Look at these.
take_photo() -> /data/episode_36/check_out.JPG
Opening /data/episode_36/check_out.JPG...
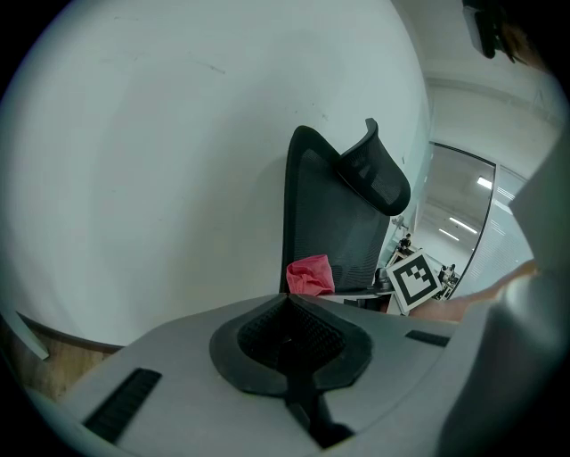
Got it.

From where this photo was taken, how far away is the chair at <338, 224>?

Roughly 320 mm from the viewpoint.

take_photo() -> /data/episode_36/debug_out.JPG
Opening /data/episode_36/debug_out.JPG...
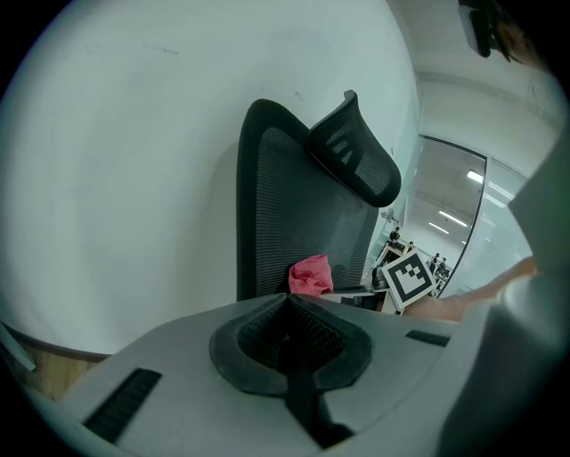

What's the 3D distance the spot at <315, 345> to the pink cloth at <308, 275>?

158 mm

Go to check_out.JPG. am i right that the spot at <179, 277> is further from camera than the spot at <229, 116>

yes

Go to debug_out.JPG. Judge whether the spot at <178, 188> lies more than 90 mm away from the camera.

yes

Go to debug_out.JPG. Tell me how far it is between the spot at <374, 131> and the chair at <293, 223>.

About 633 mm.

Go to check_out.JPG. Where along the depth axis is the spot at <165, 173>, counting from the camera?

Roughly 176 mm.

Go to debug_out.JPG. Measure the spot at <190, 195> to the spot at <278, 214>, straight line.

162 mm or so.

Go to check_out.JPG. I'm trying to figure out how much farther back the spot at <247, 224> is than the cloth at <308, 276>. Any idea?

The spot at <247, 224> is farther by 80 mm.

